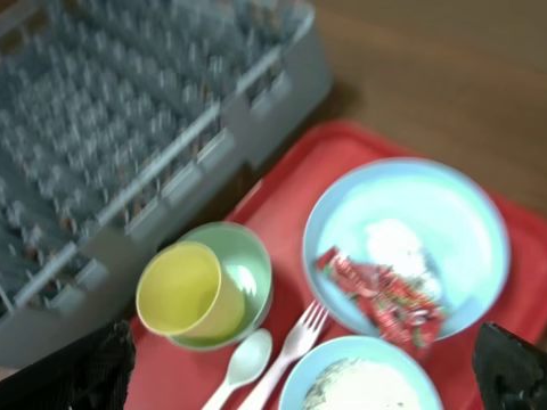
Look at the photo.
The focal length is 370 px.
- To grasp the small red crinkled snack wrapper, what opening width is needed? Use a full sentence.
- The small red crinkled snack wrapper is roughly 0.044 metres across.
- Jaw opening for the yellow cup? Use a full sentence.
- The span of the yellow cup from edge to edge is 0.084 metres.
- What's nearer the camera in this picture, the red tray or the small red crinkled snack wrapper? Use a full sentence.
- Looking at the red tray and the small red crinkled snack wrapper, the camera sits closer to the small red crinkled snack wrapper.
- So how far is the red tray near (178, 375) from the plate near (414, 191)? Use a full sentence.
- The vector from the red tray near (178, 375) to the plate near (414, 191) has a length of 0.298 metres.
